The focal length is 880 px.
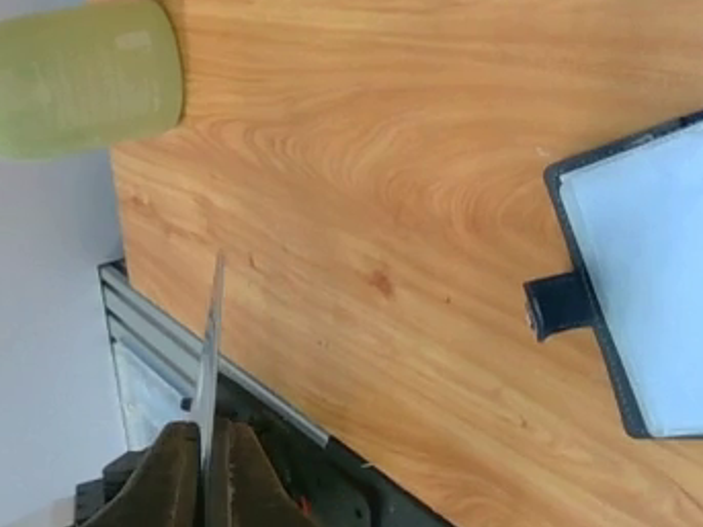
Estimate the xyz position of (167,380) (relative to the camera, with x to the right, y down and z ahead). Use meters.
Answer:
(-0.156, 0.098, 0.723)

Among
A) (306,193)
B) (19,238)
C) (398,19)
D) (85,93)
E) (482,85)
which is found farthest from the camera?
(19,238)

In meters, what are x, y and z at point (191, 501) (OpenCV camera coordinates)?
(-0.019, 0.028, 0.100)

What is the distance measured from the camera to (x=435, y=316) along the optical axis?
41.7 cm

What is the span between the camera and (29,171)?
0.718 m

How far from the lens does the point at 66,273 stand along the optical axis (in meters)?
0.767

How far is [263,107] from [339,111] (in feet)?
0.233

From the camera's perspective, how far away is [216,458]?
0.117 meters

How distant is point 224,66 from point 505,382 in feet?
0.816

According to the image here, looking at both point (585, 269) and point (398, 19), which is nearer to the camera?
point (585, 269)

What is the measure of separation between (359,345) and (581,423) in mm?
143

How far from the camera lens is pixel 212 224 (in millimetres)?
582

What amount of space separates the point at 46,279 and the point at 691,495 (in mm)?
586

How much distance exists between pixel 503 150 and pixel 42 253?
50.9 cm

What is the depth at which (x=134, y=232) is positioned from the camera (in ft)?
2.312

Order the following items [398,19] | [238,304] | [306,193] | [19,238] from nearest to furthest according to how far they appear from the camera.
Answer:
[398,19]
[306,193]
[238,304]
[19,238]

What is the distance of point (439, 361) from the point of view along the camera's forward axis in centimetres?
42.3

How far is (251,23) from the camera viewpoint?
18.89 inches

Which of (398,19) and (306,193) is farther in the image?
(306,193)

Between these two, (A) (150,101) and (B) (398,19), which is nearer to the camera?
(B) (398,19)

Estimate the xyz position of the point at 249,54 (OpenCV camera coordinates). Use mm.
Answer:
(-58, -114, 488)

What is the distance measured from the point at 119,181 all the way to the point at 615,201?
0.477 meters

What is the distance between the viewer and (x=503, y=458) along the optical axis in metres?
0.405
